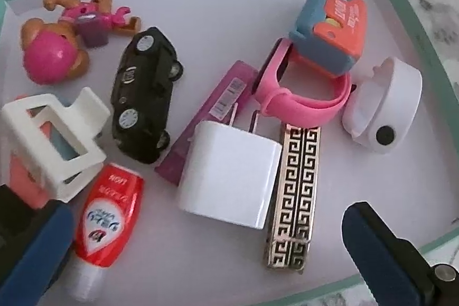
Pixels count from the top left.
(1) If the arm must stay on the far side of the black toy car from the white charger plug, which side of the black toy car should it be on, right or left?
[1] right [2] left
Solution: [2] left
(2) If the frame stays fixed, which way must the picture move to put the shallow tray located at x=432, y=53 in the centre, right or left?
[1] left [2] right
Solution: [1] left
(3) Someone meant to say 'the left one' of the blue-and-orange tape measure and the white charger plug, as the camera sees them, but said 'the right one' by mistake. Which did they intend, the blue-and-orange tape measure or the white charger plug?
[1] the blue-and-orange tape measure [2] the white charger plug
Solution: [2] the white charger plug
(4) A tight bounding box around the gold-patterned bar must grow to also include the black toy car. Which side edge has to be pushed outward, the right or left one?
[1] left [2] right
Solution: [1] left
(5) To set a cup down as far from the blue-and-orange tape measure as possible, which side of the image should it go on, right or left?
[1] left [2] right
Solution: [1] left
